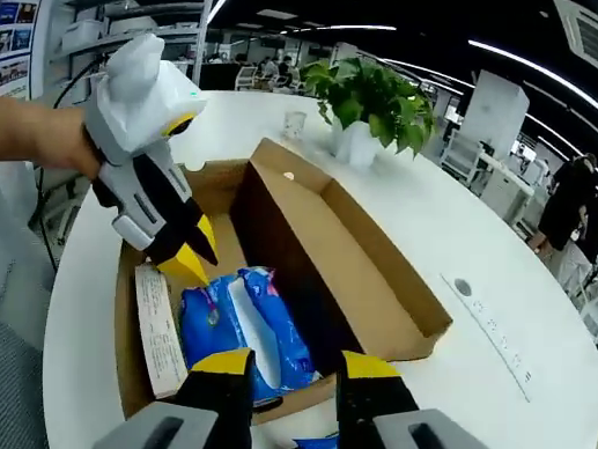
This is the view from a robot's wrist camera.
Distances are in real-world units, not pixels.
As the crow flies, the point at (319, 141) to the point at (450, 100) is 227 inches.
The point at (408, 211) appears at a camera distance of 20 inches.
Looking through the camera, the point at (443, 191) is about 27 inches away.
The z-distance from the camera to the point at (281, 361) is 7 inches.
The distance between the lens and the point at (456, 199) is 27 inches.
